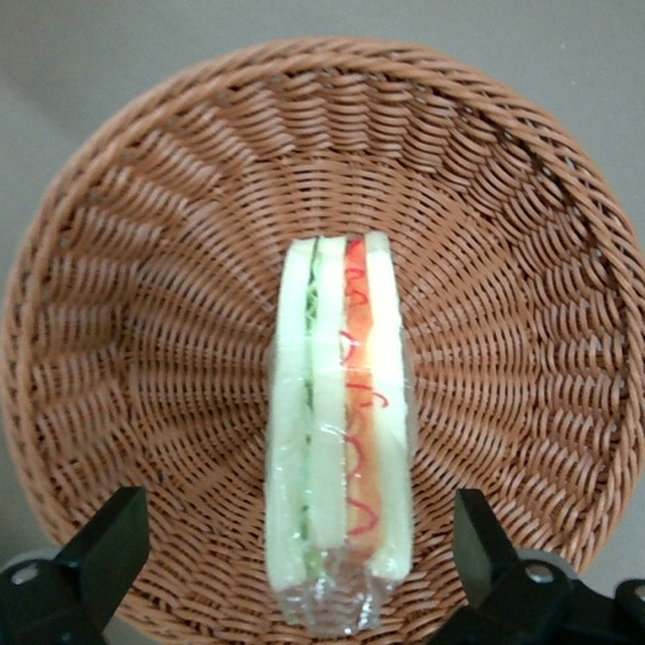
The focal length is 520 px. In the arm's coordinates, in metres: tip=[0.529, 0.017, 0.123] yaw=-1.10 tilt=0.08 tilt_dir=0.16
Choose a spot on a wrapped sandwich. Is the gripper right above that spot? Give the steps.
Wrapped sandwich: at (340, 430)
Spot straight below the gripper: (306, 486)
Offset right in the picture ≈ 0.012 m
Offset up in the picture ≈ 0.014 m
Picture right, in the arm's axes = (cos(yaw), sin(yaw)) = (cos(-1.10), sin(-1.10)) = (0.454, -0.891)
Picture up, in the arm's axes = (-sin(yaw), cos(yaw)) = (0.891, 0.454)
Move = offset right * picture right + offset up * picture up = 0.012 * (0.454, -0.891) + 0.014 * (0.891, 0.454) = (0.018, -0.004) m
New position = tip + move = (0.529, 0.017) + (0.018, -0.004) = (0.547, 0.013) m
Length of the move = sqrt(0.018^2 + (-0.004)^2) = 0.018 m
Lined up (within 0.02 m)? 0.018 < 0.02, so yes
